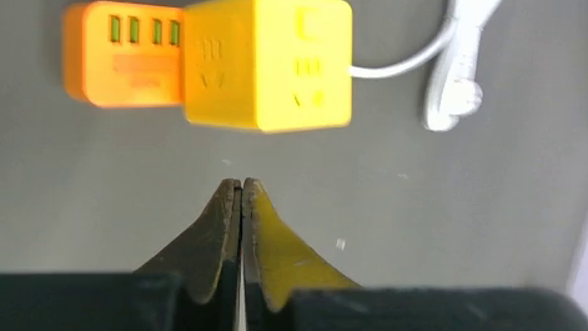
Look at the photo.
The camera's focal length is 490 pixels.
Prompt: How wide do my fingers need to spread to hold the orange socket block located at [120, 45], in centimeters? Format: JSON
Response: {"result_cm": 6}

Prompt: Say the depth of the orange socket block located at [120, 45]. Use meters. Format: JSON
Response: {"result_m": 0.23}

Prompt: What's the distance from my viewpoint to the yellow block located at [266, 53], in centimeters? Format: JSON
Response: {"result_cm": 20}

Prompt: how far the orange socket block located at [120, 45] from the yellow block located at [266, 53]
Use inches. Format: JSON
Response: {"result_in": 3}

